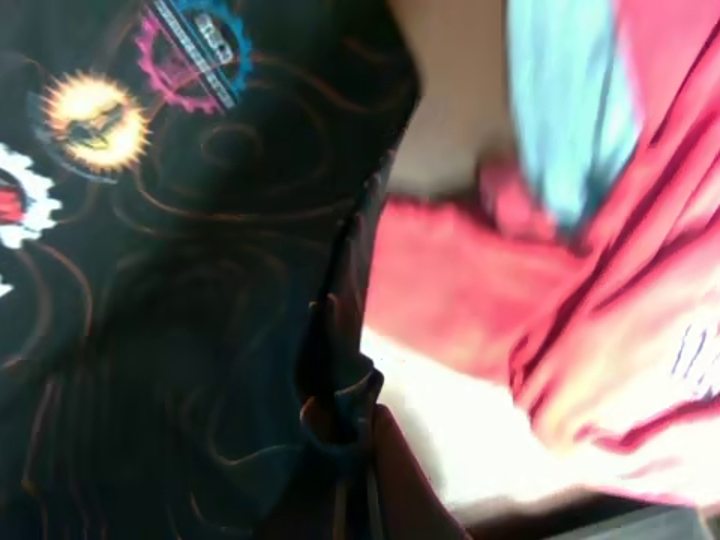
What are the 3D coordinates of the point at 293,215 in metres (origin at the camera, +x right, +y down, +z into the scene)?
(-0.028, -0.023, 0.204)

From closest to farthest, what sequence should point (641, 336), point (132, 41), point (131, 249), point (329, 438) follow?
point (329, 438)
point (132, 41)
point (131, 249)
point (641, 336)

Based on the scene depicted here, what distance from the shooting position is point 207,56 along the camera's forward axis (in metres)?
0.17

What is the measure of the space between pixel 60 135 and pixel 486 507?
1.059 ft

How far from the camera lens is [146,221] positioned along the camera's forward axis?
0.647ft

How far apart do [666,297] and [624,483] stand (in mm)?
124

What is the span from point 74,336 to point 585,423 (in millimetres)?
252

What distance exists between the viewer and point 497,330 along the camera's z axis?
23.7 cm

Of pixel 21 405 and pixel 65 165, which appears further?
pixel 21 405

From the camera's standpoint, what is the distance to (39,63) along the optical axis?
0.548 ft

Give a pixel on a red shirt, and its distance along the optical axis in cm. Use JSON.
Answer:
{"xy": [657, 300], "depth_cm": 21.6}

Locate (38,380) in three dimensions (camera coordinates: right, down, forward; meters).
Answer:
(-0.152, 0.052, 0.226)

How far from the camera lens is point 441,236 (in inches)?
8.36

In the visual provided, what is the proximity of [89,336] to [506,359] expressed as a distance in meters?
0.20

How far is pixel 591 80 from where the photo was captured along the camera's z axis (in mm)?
186

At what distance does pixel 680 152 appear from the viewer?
0.19m

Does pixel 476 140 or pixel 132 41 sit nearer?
pixel 132 41

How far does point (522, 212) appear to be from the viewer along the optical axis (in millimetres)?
203
